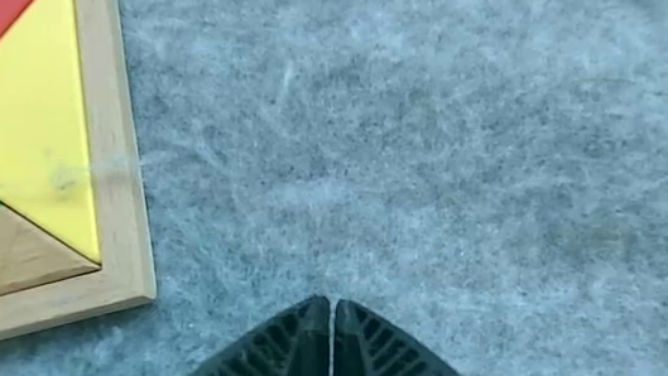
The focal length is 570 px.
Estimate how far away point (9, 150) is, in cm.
15.6
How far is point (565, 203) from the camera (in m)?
0.15
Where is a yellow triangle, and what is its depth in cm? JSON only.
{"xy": [17, 139], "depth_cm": 15.7}
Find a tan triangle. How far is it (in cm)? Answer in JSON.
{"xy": [11, 256], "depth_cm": 14.7}
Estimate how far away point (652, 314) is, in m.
0.14
